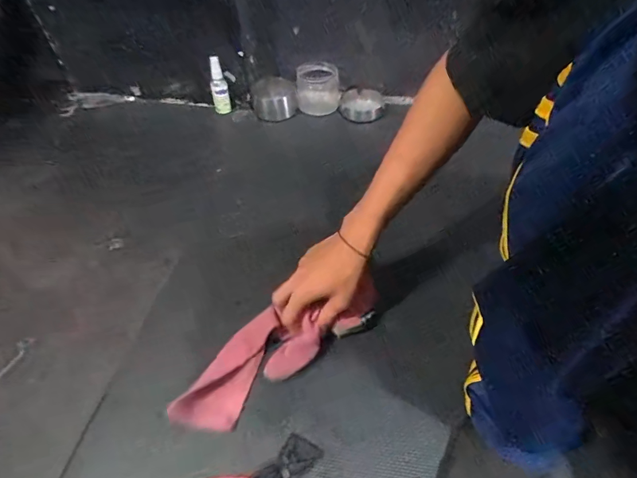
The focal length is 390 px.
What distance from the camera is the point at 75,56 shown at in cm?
77.4

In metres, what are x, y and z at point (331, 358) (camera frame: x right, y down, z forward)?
(0.017, 0.151, 0.487)

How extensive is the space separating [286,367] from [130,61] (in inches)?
27.07

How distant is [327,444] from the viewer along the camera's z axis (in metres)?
0.421

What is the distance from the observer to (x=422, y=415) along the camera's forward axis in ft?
1.422

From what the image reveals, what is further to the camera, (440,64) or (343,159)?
(343,159)

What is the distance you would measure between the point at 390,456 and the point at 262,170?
1.966 feet

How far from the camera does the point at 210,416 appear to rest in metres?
0.441

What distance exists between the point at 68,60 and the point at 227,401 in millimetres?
737

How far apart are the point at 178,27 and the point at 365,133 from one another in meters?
0.411

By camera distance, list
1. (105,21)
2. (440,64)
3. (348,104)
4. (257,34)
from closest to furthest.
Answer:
(440,64) < (105,21) < (257,34) < (348,104)

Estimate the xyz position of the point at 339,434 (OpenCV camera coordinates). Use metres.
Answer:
(0.025, 0.219, 0.429)

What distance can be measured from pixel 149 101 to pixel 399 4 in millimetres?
578

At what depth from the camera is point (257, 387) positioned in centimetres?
46.6

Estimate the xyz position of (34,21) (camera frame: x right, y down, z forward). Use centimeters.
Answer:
(-47.9, -36.8, 69.5)

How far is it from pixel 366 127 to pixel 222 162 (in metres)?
0.324

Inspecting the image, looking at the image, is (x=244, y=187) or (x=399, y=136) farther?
(x=244, y=187)

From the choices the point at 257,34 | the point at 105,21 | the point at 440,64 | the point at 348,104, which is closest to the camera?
the point at 440,64

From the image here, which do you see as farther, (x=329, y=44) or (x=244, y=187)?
(x=329, y=44)

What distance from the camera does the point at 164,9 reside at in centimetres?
65.6

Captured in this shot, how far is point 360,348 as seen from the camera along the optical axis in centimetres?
49.1

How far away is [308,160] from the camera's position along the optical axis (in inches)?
33.83

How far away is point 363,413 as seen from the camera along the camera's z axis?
0.443m
